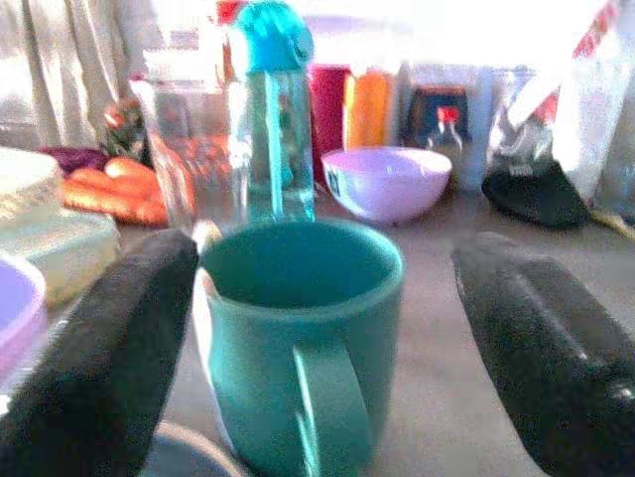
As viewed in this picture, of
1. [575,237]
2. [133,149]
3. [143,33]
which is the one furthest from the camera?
[143,33]

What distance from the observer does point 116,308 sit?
61mm

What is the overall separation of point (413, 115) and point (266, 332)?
0.45 metres

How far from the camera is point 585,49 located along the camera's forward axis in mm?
421

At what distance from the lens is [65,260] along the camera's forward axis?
0.29 m

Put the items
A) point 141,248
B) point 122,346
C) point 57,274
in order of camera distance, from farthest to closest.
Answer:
point 57,274 > point 141,248 > point 122,346

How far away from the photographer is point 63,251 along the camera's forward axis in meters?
0.28

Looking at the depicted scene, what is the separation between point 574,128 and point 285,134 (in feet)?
1.00

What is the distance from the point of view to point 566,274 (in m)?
0.07

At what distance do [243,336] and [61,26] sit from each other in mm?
907

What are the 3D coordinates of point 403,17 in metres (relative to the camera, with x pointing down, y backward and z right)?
(-0.296, -0.555, 0.116)

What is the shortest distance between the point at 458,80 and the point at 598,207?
216 millimetres

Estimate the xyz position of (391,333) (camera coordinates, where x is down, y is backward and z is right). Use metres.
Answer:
(0.038, -0.152, 0.027)

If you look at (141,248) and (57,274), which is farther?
(57,274)

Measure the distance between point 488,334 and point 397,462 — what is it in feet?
0.39

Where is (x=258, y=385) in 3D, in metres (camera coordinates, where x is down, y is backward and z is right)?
(0.050, -0.132, -0.020)

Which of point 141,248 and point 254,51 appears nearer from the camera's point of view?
point 141,248

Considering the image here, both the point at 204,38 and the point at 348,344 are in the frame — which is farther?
the point at 204,38

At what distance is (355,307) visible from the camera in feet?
0.42

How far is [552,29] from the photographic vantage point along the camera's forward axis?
1.556 ft

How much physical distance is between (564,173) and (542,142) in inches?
2.05

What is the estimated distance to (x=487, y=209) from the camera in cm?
47.4

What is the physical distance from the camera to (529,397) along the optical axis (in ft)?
0.22
